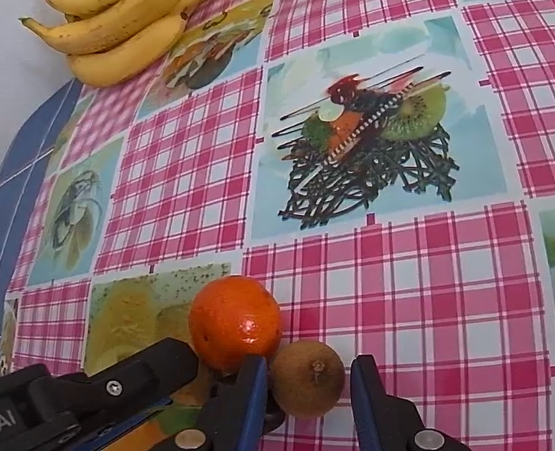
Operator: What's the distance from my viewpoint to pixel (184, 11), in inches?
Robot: 12.9 in
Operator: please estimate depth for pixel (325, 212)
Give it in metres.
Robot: 0.168 m
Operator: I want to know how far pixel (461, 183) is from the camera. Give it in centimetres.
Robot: 14.1 cm
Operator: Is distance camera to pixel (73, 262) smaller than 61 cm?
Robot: Yes
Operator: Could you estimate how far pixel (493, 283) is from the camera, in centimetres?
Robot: 11.9 cm
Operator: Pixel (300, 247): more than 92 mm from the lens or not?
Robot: Yes
